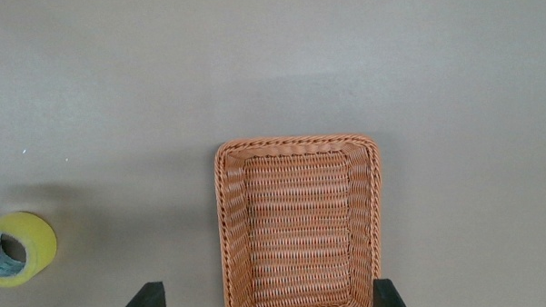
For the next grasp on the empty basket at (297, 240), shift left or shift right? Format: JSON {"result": "right"}
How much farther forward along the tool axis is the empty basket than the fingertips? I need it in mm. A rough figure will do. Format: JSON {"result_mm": 408}
